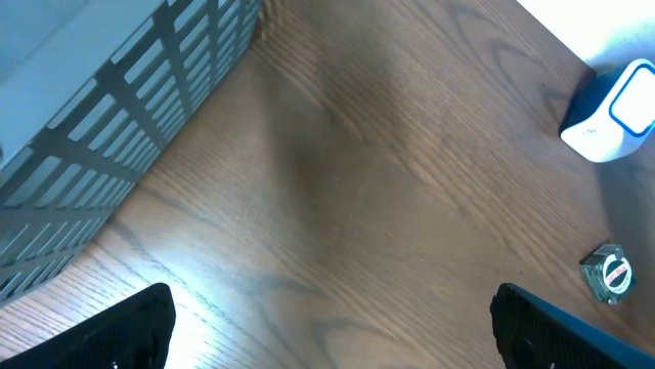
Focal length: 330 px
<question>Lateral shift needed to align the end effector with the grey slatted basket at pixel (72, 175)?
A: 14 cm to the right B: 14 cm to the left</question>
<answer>B</answer>
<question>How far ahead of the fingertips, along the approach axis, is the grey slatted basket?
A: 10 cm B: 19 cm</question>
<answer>A</answer>
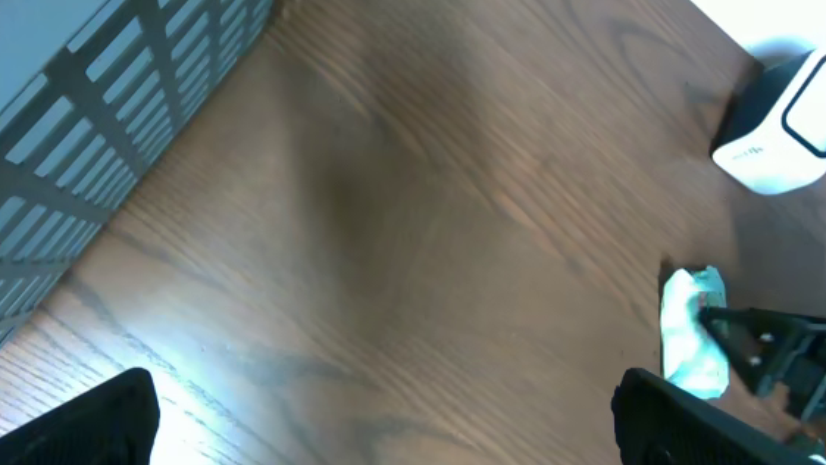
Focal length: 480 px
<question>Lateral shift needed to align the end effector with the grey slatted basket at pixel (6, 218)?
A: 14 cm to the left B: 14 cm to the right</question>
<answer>A</answer>
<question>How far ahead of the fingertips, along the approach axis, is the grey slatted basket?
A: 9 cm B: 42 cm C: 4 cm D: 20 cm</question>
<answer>A</answer>
